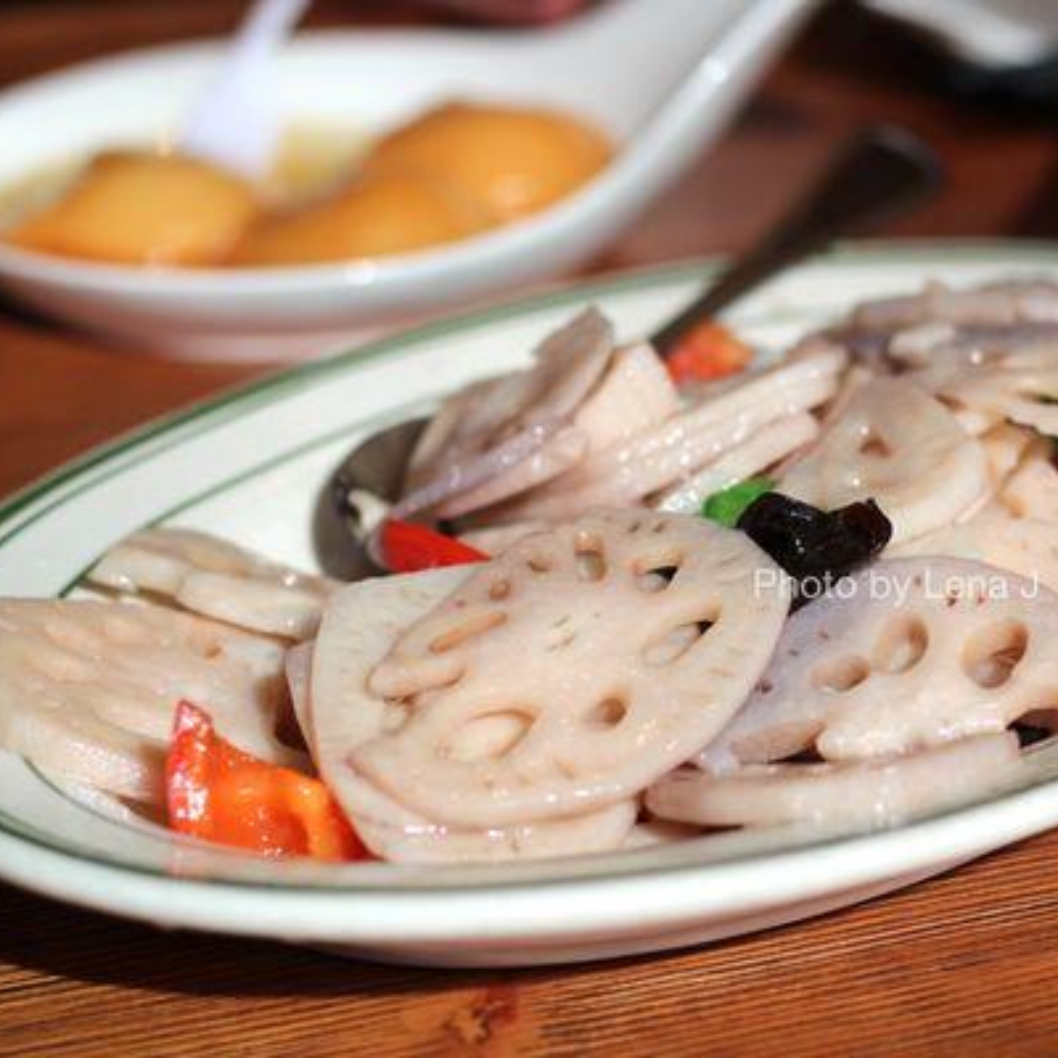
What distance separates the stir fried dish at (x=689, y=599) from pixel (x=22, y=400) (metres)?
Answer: 0.27 m
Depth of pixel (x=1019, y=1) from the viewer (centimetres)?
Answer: 80 cm
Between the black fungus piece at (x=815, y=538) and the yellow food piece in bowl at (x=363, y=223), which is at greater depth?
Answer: The yellow food piece in bowl
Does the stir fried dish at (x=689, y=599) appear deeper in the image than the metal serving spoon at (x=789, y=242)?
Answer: No
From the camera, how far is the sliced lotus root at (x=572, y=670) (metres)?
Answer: 0.41 m
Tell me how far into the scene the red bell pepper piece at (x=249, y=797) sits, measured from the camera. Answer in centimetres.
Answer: 41 cm
